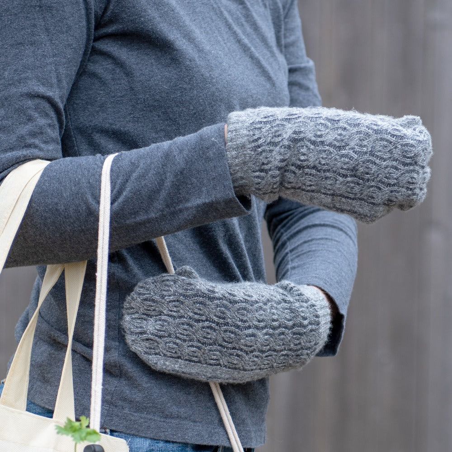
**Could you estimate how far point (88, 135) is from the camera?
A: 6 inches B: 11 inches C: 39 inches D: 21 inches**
C: 39 inches

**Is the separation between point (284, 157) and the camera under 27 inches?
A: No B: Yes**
A: No

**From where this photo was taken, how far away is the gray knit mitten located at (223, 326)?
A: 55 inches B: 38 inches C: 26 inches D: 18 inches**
B: 38 inches

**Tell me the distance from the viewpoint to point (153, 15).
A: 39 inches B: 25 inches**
A: 39 inches

